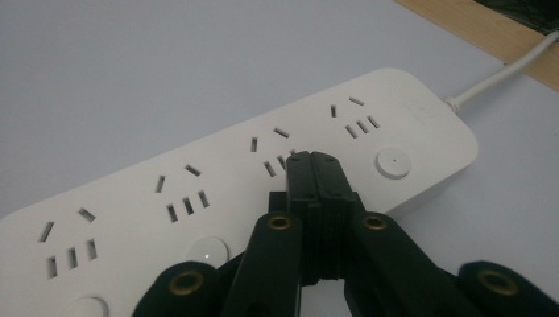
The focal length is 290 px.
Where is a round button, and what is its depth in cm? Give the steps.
Position in the image: (393, 163)
Opposite edges: (381, 151), (404, 174)
Size in pixels = √((404 − 381)² + (174 − 151)²) = 33 px
True size ≈ 1.4 cm
Depth = focal length × true size / size in pixels = 290 × 1.4 / 33 = 12.3 cm
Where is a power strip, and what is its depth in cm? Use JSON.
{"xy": [172, 211], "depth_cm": 11.2}
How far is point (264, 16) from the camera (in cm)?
23.2
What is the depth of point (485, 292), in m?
0.05
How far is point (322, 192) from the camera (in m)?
0.07
